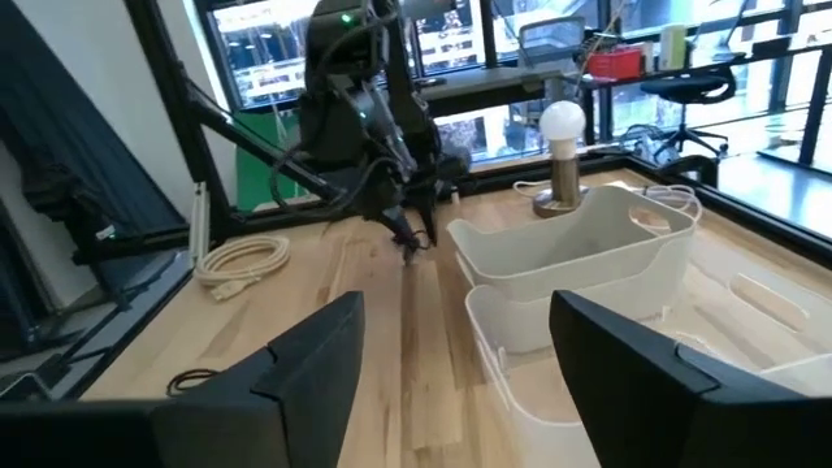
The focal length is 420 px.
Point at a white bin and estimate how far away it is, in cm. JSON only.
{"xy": [633, 251], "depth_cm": 33.6}
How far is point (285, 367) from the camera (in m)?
0.066
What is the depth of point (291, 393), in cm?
6.1
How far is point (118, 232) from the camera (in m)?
0.794
